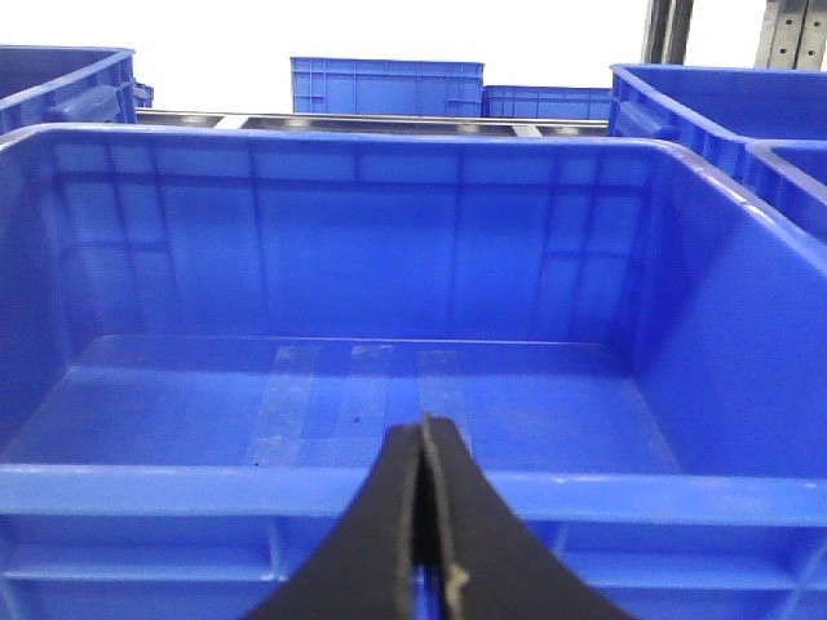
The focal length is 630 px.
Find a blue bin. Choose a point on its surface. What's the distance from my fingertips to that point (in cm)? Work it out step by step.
Where the fingertips would meet: at (422, 468), depth ≈ 11.7 cm
Blue bin: at (328, 84), depth ≈ 103.9 cm
Ahead = object depth - fingertip depth = 103.9 - 11.7 = 92.2 cm
Right of the fingertips ≈ -14.8 cm
Down from the fingertips ≈ -37.8 cm
Distance = sqrt(ahead^2 + right^2 + down^2) = sqrt(92.2^2 + (-14.8)^2 + (-37.8)^2) = 100.7 cm
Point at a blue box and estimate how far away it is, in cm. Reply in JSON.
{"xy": [49, 84], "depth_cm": 48.8}
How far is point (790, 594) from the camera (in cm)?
18.8
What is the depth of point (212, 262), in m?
0.433
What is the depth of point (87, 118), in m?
0.546
